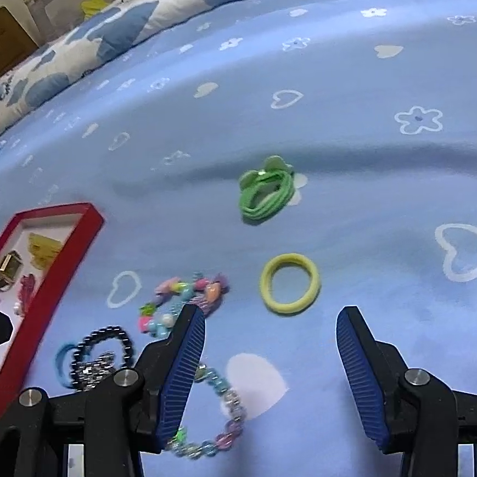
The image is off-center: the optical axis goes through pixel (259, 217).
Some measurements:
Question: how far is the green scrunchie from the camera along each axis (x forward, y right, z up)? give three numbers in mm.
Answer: [256, -2, 25]

